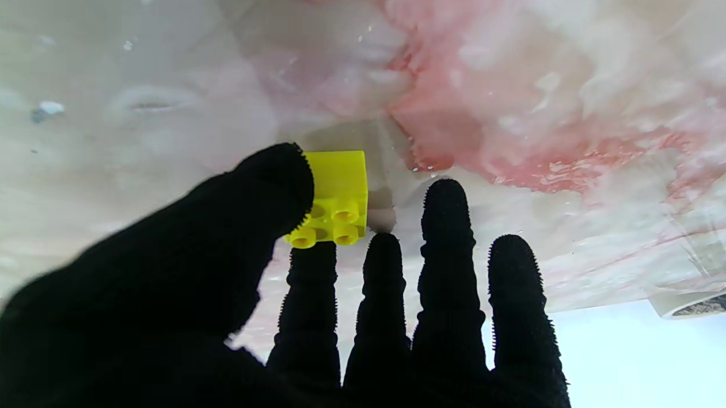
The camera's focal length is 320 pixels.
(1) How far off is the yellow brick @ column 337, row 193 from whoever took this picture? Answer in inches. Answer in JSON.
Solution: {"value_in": 4.3}
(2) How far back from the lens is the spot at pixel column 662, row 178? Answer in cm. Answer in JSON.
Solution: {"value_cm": 15.3}
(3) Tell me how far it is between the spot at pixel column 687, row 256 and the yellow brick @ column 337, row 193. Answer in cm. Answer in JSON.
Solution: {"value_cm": 32.2}
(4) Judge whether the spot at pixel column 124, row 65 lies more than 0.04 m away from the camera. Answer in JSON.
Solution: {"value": true}
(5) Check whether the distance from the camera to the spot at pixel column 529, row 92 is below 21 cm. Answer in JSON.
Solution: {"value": true}
